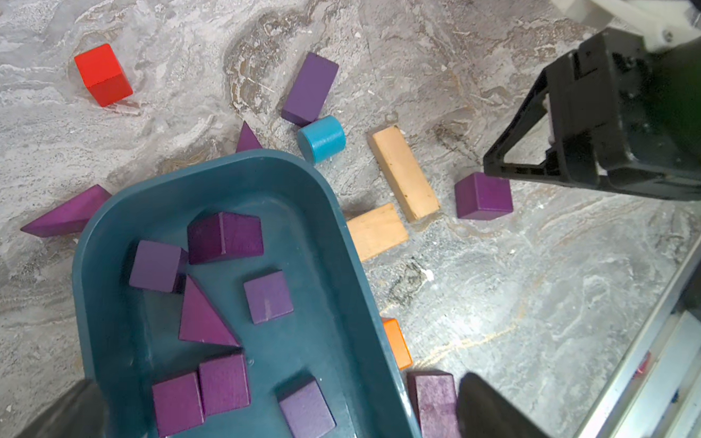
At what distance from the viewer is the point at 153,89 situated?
274mm

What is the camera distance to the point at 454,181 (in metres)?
0.326

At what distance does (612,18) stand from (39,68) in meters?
0.422

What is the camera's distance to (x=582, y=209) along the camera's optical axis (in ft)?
1.148

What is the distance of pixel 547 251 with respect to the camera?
333mm

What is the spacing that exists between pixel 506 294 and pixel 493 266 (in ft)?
0.070

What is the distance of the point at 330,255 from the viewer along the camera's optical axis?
0.840ft

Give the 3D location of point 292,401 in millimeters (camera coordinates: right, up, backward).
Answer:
(-41, -113, -245)

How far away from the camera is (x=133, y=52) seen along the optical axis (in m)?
0.275

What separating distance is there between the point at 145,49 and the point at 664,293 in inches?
18.68

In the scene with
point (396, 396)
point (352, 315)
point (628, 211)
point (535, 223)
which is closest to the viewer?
point (396, 396)

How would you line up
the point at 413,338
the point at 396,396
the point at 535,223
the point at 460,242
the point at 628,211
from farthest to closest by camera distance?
the point at 628,211
the point at 535,223
the point at 460,242
the point at 413,338
the point at 396,396

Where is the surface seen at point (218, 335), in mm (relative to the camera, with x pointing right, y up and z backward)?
(-87, -70, -225)

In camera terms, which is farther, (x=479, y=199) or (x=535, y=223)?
(x=535, y=223)

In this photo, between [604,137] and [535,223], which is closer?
[604,137]

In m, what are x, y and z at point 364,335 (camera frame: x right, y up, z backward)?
(0.006, -0.068, -0.238)

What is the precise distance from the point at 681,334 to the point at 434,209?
0.215 metres

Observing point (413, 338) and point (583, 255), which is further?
point (583, 255)

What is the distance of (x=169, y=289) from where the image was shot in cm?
22.1

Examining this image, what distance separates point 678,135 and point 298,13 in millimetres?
276

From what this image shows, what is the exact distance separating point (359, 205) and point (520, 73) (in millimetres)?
204

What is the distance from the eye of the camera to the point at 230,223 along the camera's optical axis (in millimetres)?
244

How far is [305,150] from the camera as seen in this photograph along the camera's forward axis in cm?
28.6
